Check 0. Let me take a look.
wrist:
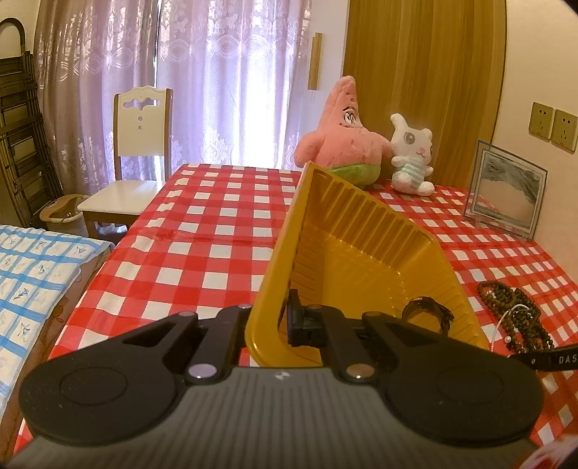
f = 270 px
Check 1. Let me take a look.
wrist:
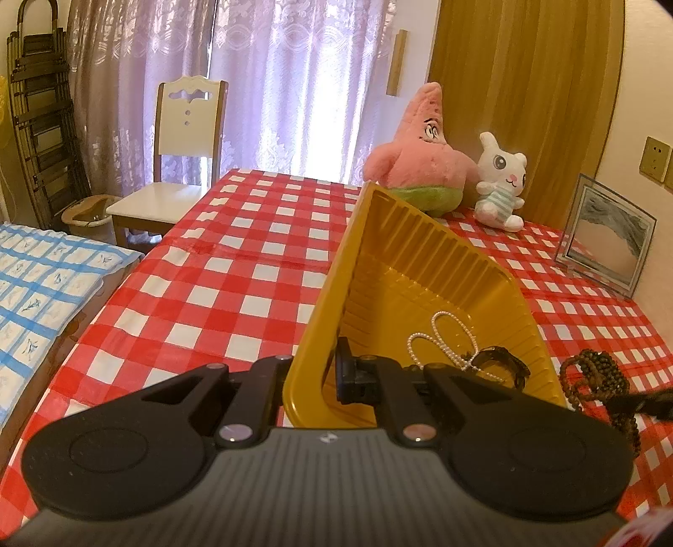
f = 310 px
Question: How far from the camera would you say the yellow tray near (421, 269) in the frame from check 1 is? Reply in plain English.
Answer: The yellow tray near (421, 269) in the frame from check 1 lies at roughly 32.9 cm from the camera.

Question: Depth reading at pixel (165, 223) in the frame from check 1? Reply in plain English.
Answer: The camera's distance to pixel (165, 223) in the frame from check 1 comes out to 109.7 cm.

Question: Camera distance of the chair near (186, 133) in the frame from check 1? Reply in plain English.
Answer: The chair near (186, 133) in the frame from check 1 appears at a camera distance of 125.8 cm.

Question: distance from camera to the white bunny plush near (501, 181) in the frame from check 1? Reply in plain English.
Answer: In camera coordinates, the white bunny plush near (501, 181) in the frame from check 1 has a depth of 50.9 cm.

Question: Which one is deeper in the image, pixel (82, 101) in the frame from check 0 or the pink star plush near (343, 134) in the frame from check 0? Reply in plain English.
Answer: Depth comparison of the pink star plush near (343, 134) in the frame from check 0 and pixel (82, 101) in the frame from check 0: the farther is pixel (82, 101) in the frame from check 0.

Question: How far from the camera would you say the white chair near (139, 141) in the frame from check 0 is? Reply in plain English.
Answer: From the lens, the white chair near (139, 141) in the frame from check 0 is about 126.7 cm away.

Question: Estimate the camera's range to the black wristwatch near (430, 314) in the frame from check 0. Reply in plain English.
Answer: Seen from the camera, the black wristwatch near (430, 314) in the frame from check 0 lies at a depth of 24.0 cm.

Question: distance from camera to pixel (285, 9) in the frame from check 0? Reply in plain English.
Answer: Along the camera's viewing axis, pixel (285, 9) in the frame from check 0 is 103.2 cm out.

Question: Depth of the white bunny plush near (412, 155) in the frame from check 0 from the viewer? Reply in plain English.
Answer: The white bunny plush near (412, 155) in the frame from check 0 lies at roughly 53.2 cm from the camera.

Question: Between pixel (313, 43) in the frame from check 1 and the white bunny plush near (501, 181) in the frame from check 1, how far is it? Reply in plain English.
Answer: The white bunny plush near (501, 181) in the frame from check 1 and pixel (313, 43) in the frame from check 1 sit about 110.9 cm from each other.

